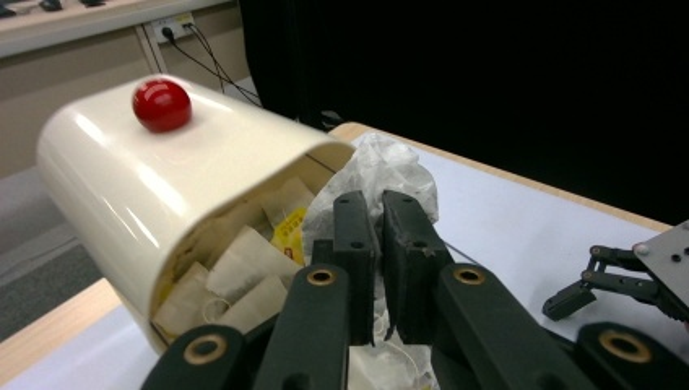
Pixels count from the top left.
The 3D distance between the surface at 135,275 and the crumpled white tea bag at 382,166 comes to 10 cm.
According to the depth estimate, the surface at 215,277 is 18 cm from the camera.
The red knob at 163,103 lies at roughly 16 cm from the camera.
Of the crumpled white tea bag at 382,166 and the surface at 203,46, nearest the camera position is the crumpled white tea bag at 382,166.
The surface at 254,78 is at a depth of 149 cm.
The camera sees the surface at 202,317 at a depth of 17 cm.
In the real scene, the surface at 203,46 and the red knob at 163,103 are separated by 153 cm, point to point.
